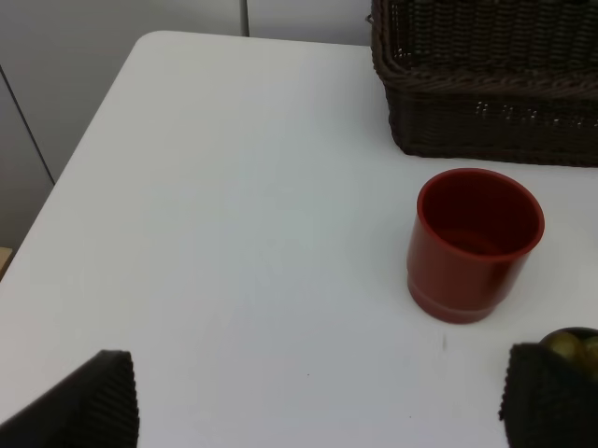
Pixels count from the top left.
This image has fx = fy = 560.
What's the real length of the cup, longest dimension? A rough figure will do. Use a full sentence.
Lengthwise, the cup comes in at around 11 centimeters.
From this photo, how wide is the cup? A rough figure will do. Use a full sentence.
From the image, the width of the cup is estimated at 7 centimeters.
From the camera, how far is the cup? A rough figure will do. Use a full sentence.
Measured from the camera, the cup is 43 centimeters away.
